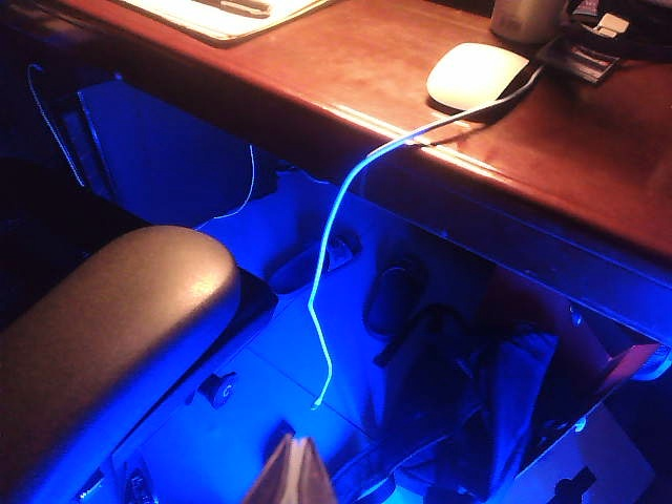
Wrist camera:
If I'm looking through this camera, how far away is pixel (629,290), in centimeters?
28.5 cm, roughly.
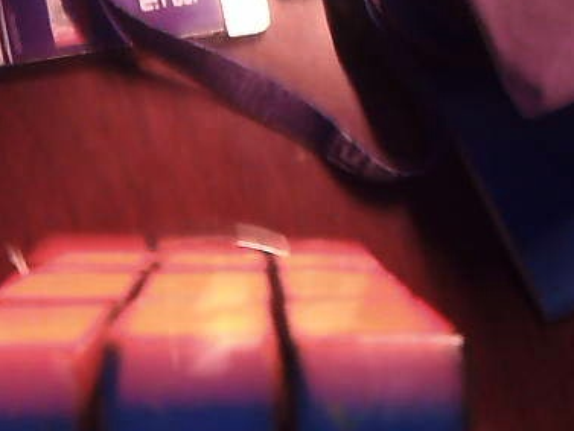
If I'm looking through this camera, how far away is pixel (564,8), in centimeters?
17.9 cm, roughly.
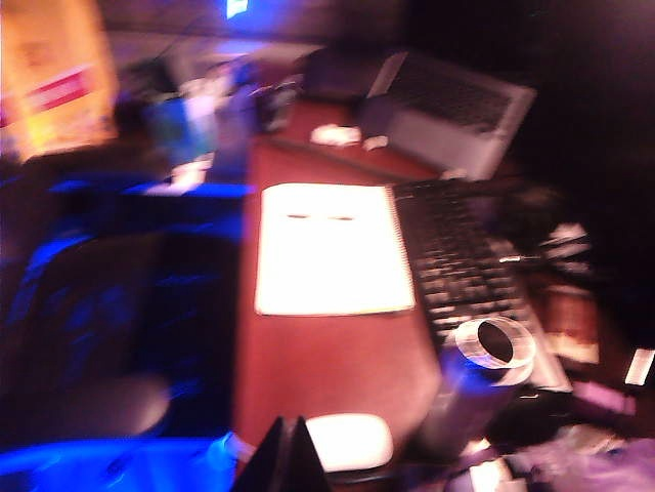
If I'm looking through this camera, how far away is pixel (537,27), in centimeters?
90.3 cm, roughly.
